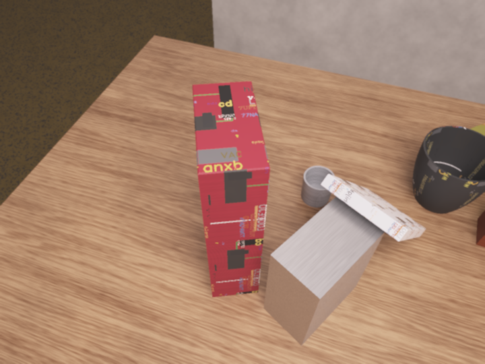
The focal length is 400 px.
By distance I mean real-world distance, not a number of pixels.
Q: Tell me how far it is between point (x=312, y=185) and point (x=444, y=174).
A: 139 mm
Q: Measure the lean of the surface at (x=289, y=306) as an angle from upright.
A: 0°
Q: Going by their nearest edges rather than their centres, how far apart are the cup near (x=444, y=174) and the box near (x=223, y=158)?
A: 180 mm
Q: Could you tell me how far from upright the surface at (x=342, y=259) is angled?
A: 90°
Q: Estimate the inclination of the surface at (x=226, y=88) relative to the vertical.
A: 90°
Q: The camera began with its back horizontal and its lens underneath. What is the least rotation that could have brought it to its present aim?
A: 39°
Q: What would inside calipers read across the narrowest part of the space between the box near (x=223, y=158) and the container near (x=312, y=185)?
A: 67 mm
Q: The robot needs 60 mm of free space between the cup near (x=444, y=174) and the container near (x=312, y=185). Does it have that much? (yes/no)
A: Yes
